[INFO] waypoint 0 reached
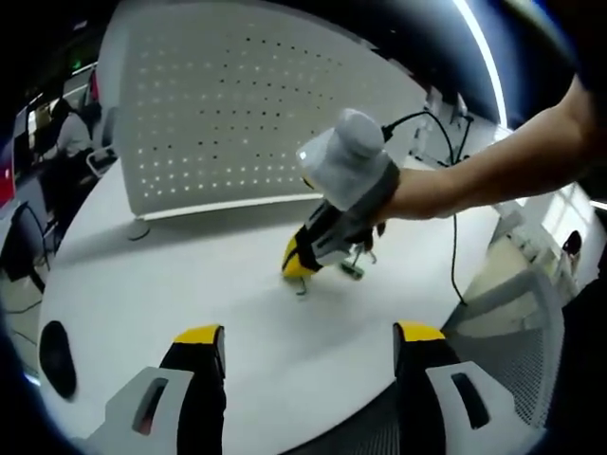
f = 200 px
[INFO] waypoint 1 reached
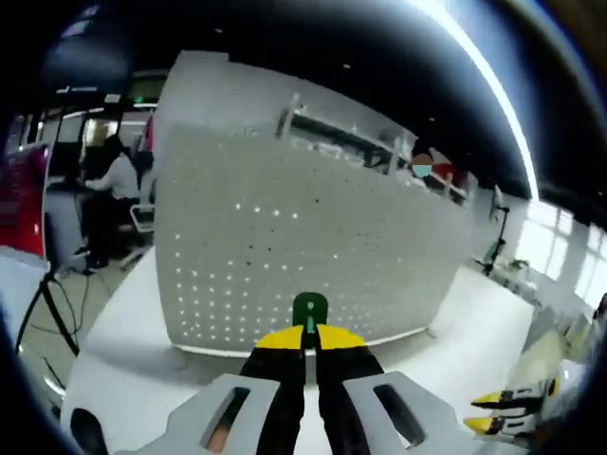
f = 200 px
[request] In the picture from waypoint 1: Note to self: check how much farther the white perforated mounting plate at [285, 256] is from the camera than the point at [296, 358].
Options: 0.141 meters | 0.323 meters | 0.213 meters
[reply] 0.213 meters
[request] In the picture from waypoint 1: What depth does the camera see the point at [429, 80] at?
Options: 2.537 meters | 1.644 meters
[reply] 1.644 meters
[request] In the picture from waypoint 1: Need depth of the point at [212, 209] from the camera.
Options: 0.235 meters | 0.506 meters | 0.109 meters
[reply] 0.235 meters
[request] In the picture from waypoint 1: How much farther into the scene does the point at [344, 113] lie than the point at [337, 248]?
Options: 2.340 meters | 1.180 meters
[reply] 2.340 meters
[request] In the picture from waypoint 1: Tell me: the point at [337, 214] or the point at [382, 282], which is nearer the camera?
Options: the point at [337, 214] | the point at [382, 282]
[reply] the point at [337, 214]
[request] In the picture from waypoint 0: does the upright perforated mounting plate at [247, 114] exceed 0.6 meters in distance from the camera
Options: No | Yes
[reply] No
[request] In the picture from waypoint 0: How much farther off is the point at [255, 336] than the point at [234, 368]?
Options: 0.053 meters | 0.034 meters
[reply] 0.034 meters
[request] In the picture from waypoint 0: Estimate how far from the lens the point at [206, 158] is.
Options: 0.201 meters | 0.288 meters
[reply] 0.288 meters
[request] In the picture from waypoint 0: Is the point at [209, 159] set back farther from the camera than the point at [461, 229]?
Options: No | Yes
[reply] No
